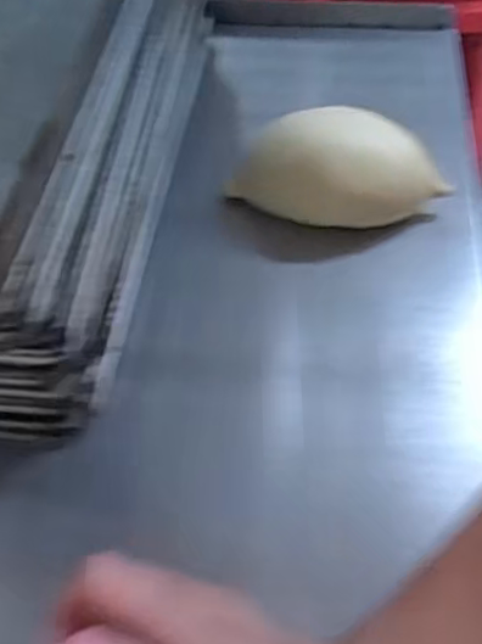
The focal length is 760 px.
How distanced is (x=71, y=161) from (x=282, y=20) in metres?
0.43

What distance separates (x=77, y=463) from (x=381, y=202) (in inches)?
11.31

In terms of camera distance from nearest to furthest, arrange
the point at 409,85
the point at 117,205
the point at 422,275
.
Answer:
1. the point at 117,205
2. the point at 422,275
3. the point at 409,85

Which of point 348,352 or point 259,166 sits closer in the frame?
point 348,352

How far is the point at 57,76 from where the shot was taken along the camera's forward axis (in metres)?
0.48

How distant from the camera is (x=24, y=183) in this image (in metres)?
0.43

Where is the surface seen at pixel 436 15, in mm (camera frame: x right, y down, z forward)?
(207, -324, 763)

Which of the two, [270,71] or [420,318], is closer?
[420,318]

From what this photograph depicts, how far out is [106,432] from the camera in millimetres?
515

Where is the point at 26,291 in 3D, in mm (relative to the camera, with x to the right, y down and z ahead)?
(-107, -16, 390)

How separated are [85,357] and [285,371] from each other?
0.14m

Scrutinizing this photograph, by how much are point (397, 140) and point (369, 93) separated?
0.495ft

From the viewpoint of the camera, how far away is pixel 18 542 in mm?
499

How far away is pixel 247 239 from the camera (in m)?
0.60

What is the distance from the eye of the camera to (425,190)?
1.937ft

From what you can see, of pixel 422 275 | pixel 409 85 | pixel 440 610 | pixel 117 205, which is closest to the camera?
pixel 440 610

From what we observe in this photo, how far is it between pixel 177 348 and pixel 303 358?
8.7cm

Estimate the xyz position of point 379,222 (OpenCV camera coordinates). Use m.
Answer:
(0.108, -0.078, 0.588)

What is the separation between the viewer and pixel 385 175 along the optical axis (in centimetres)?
57.8

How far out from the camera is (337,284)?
22.42 inches

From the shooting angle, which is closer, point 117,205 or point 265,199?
point 117,205

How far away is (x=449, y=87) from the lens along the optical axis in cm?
71.6

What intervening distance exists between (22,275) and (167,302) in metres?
0.18
